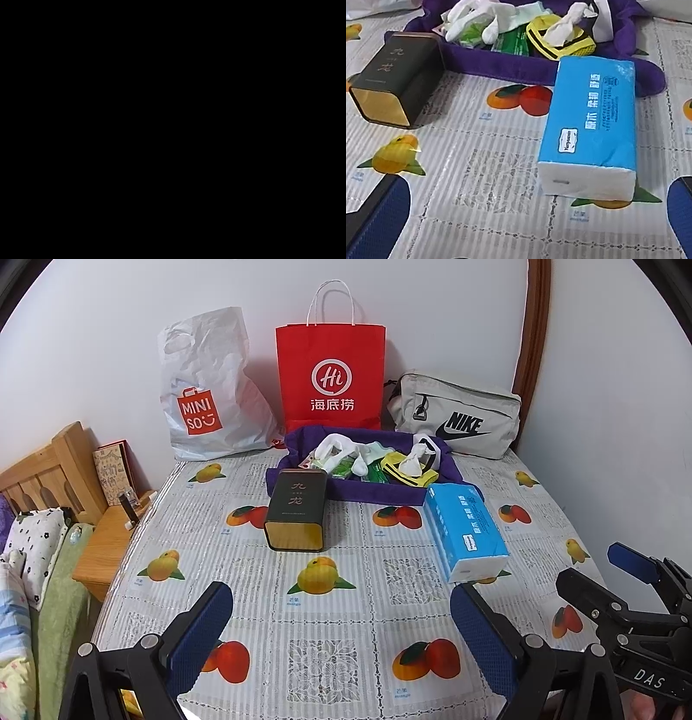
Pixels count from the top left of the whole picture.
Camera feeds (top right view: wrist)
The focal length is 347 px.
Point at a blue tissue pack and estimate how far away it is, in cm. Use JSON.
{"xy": [591, 121], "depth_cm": 32.2}
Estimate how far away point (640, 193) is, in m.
0.323
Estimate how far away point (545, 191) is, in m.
0.326
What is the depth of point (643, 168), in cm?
34.6
